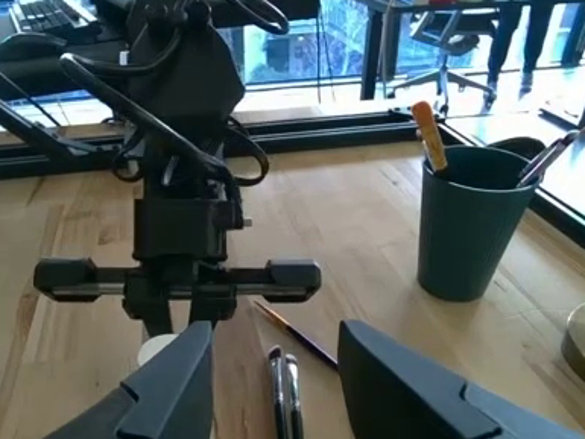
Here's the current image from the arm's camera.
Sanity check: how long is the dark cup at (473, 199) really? About 12 cm
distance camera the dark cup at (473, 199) About 34 cm
